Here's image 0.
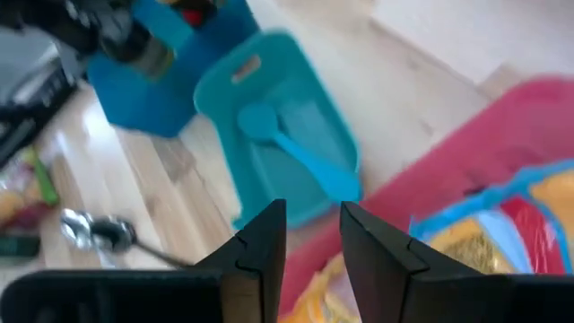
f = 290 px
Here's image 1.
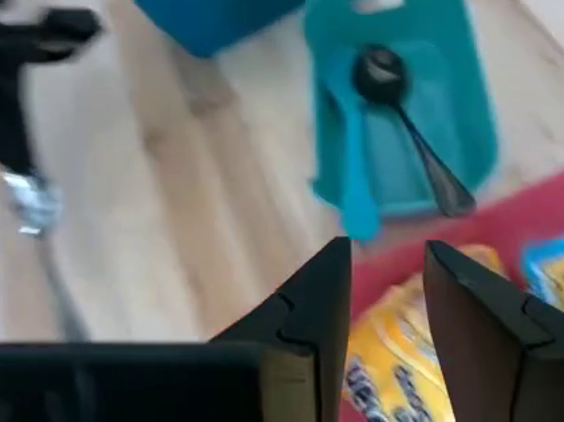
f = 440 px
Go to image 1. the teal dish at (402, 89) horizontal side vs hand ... right
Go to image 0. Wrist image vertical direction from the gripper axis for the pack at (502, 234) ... down
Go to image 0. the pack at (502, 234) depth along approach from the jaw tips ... 0.028 meters
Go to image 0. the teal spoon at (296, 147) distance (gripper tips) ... 0.112 meters
